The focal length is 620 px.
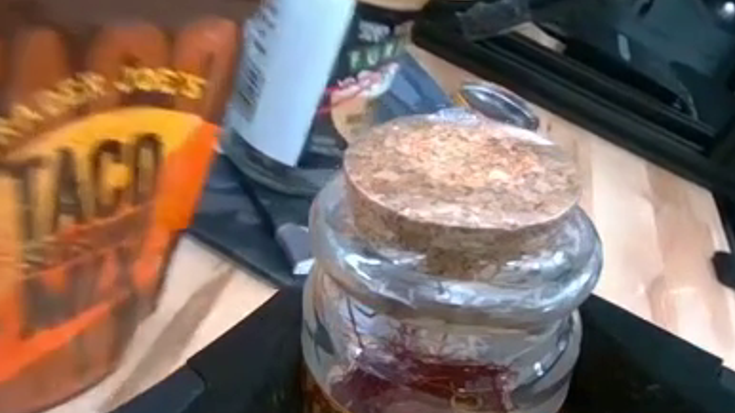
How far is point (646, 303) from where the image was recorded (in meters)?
0.314

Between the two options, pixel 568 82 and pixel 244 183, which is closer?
pixel 244 183

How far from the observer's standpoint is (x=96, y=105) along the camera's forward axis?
0.121 meters

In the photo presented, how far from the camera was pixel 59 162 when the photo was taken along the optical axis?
122 millimetres

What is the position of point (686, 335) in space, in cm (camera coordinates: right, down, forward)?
(15.6, 6.4, 30.2)

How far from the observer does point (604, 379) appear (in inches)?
3.38

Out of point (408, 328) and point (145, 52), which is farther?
point (145, 52)

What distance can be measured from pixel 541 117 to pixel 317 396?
0.387m

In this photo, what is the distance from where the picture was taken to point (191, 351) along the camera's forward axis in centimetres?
20.2

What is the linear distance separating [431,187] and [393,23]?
0.147 m

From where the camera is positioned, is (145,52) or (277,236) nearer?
(145,52)

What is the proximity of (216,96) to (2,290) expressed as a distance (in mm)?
64

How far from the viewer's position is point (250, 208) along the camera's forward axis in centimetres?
25.4

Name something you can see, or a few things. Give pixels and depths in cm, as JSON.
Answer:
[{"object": "cork stopper", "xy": [461, 185], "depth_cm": 8.3}]

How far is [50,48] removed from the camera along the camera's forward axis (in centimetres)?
10.7

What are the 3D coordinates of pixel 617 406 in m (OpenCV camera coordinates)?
(0.034, 0.027, 0.083)

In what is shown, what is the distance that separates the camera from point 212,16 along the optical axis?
13.1cm
